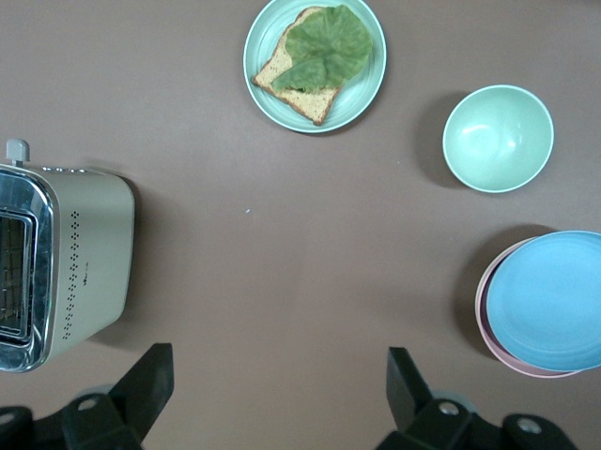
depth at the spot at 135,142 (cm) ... 57.0
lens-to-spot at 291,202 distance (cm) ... 55.4
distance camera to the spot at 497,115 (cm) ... 48.7
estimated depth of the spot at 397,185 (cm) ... 53.3
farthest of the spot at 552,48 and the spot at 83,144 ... spot at 83,144
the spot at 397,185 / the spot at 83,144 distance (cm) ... 49.9
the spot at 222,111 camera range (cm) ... 54.9
